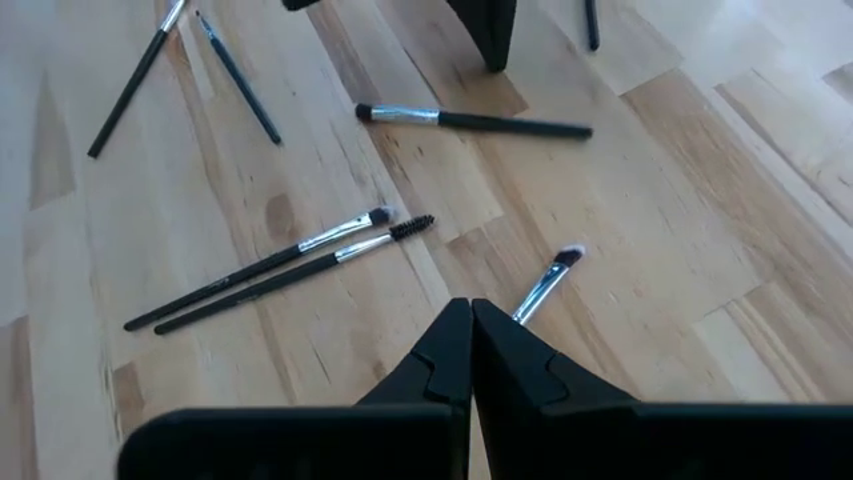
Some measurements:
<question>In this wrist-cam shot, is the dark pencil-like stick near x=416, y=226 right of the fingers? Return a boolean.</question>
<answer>False</answer>
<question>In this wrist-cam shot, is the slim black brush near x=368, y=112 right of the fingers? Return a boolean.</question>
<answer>False</answer>
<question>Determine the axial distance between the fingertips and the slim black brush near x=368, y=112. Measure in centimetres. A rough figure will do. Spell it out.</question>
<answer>Seventeen centimetres.</answer>
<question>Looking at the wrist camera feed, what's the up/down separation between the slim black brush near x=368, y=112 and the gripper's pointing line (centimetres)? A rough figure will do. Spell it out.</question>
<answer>Four centimetres up.</answer>
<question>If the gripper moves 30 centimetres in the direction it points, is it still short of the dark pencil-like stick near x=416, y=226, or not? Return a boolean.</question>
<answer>False</answer>
